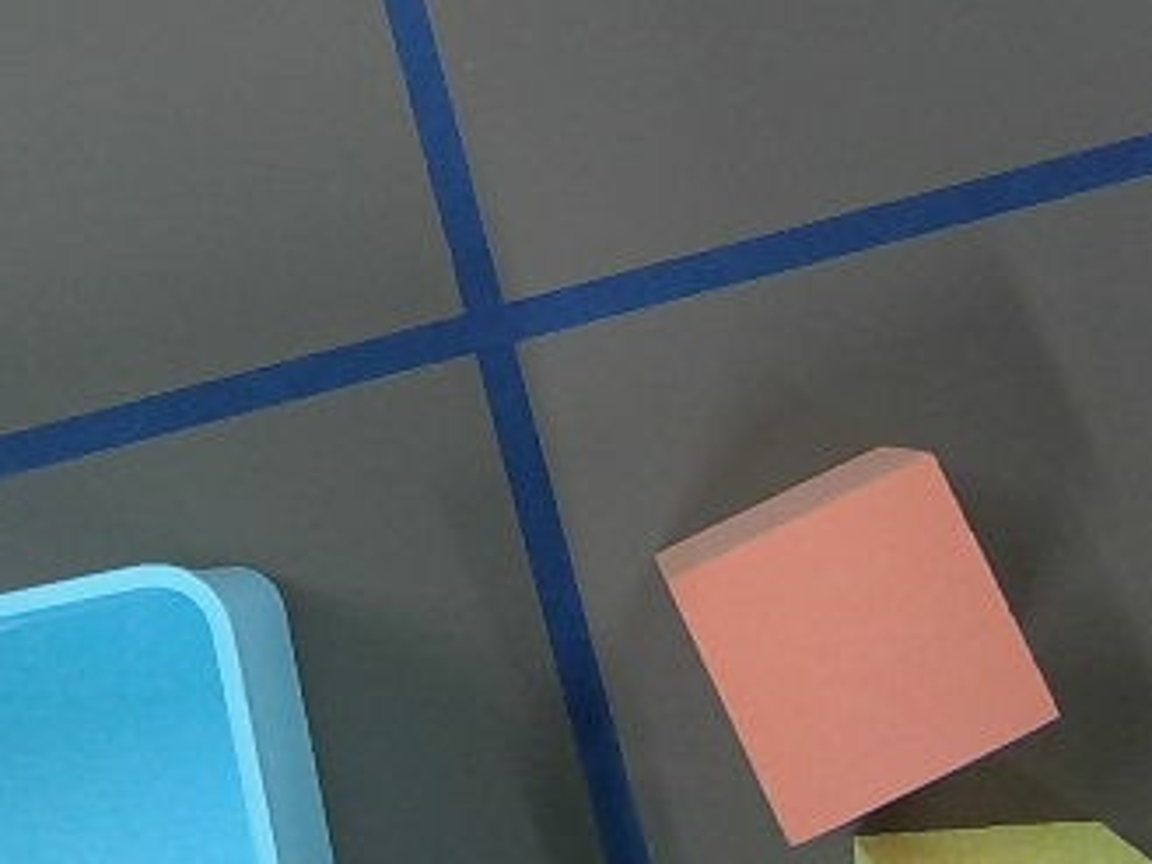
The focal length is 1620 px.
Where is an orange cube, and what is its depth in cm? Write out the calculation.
Position in the image: (849, 613)
Edge pixels: (724, 701), (989, 574)
Size in pixels = sqrt((989 - 724)^2 + (701 - 574)^2) = 294 px
True size ≈ 6.2 cm
Depth = focal length * true size / size in pixels = 1620 * 6.2 / 294 = 34.2 cm
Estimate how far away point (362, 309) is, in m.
0.409
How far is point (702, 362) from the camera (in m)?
0.406
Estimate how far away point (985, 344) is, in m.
0.405
